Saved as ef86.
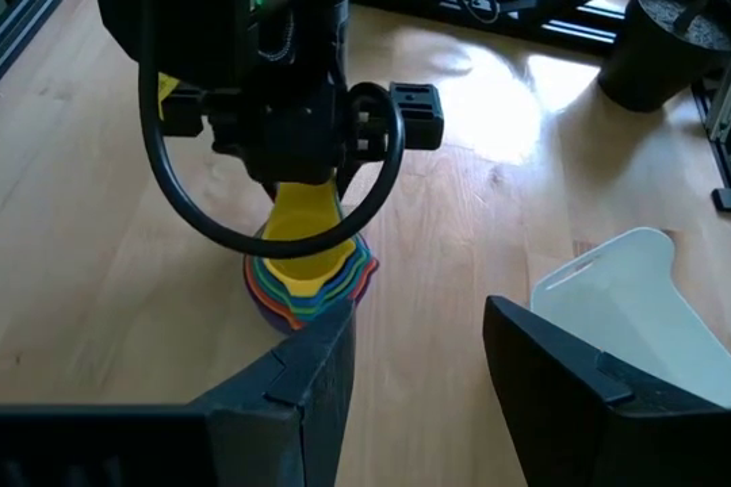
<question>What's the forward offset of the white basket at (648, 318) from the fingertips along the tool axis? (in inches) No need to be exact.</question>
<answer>8</answer>
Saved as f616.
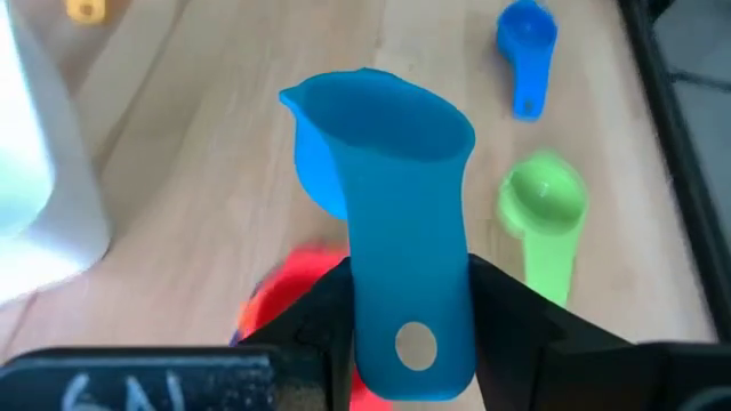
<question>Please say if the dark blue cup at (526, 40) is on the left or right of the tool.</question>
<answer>right</answer>
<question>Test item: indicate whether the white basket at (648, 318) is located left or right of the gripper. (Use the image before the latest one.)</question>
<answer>right</answer>
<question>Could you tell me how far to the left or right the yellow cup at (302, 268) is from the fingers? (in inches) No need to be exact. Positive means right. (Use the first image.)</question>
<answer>-2</answer>
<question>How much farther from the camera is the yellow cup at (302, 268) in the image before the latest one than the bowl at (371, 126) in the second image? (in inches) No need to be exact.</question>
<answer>6</answer>
